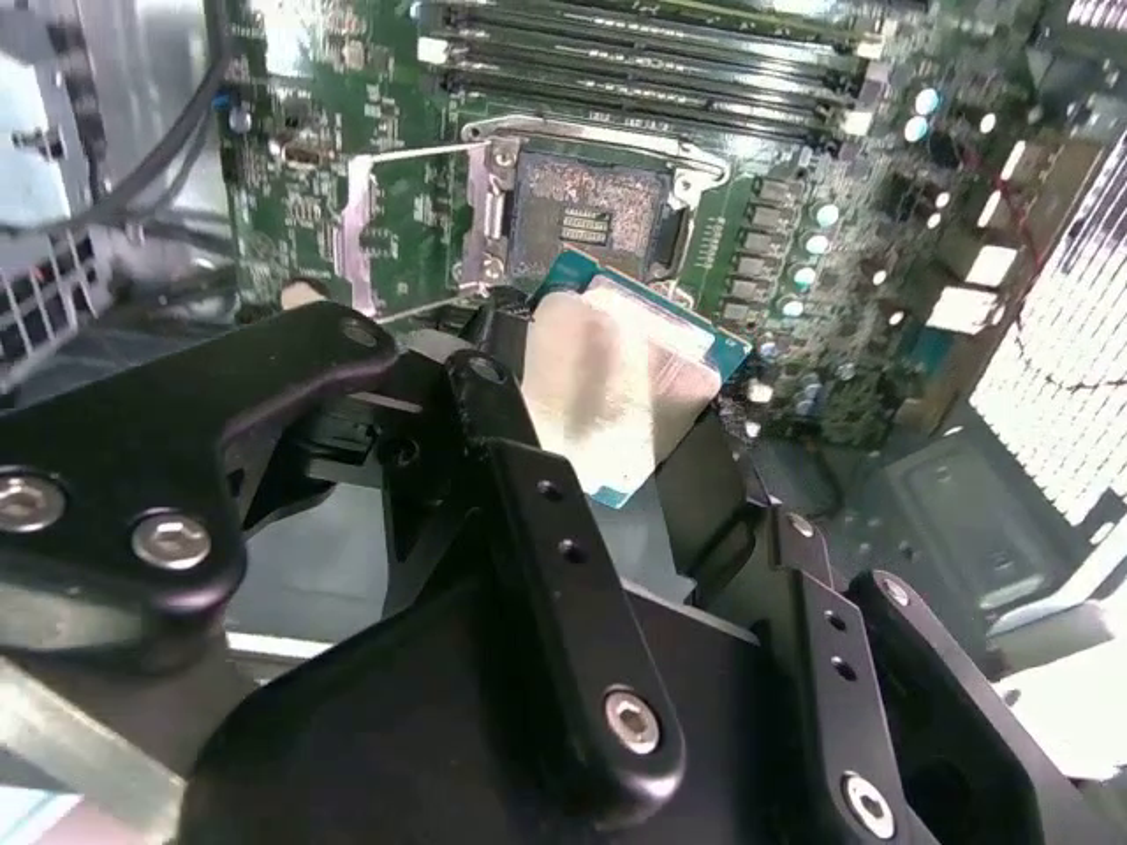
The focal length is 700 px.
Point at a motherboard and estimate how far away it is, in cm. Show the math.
Location: (788, 162)
Endpoints: (235, 223), (1013, 223)
Size in pixels = 1013 − 235 = 778 px
True size ≈ 30.5 cm
Depth = focal length × true size / size in pixels = 700 × 30.5 / 778 = 27.4 cm
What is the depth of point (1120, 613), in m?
0.202
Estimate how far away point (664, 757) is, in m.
0.060
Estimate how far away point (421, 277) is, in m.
0.295
